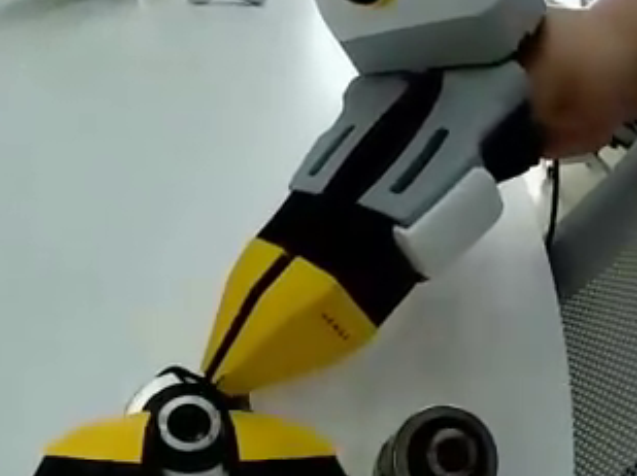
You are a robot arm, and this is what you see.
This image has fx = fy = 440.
From the wheel located at (186, 427) to the surface at (462, 279) it is 156 millimeters.
The depth of the surface at (165, 423) is 115 millimeters.
From the surface at (576, 266) to the surface at (433, 355) it is 138 millimeters.
